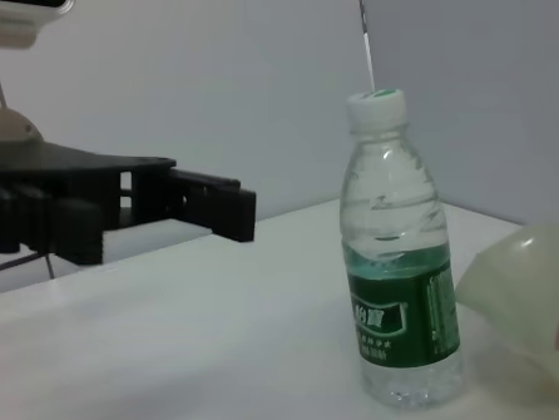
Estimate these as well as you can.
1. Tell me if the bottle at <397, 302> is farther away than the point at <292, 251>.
no
